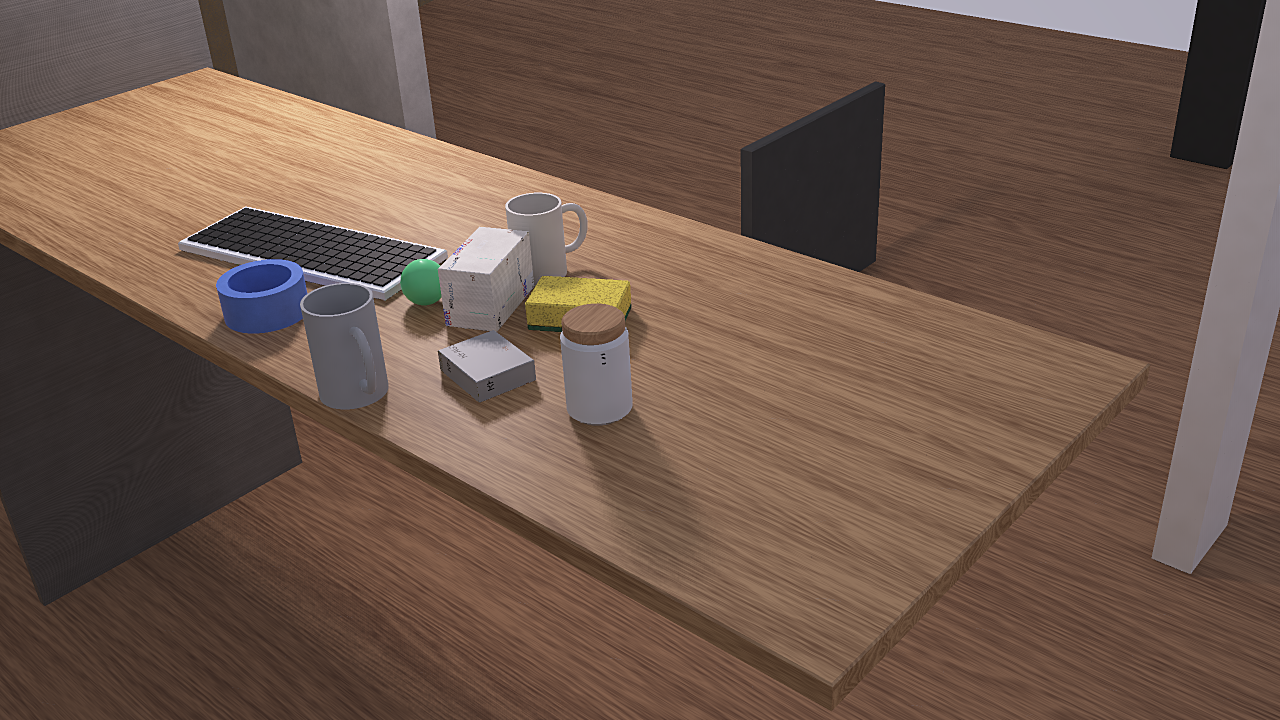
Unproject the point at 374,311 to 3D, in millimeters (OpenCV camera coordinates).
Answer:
(-281, -51, 1335)

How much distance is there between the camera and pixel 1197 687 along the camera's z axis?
220.8 centimetres

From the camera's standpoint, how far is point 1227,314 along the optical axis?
86.06 inches

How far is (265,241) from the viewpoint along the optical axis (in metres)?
1.696

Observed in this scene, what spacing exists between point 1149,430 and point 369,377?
7.040 feet

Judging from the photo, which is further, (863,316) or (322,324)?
(863,316)

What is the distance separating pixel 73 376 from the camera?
7.976 ft

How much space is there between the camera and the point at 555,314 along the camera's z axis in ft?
4.804

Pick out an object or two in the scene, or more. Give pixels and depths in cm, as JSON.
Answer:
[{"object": "sponge", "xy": [571, 295], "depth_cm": 147.5}, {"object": "mug", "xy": [545, 230], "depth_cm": 154.7}]

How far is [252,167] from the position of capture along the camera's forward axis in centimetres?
197.6

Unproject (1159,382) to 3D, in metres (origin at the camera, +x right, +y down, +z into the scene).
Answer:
(1.259, 0.055, 3.054)

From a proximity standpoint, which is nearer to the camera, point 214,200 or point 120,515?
point 214,200

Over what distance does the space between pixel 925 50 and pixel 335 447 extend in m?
3.421

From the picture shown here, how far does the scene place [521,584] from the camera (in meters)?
2.528

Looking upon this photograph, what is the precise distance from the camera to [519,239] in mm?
1520

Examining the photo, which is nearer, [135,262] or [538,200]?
[538,200]

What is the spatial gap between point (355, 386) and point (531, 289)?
0.307 metres

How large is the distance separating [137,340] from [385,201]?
0.944 metres
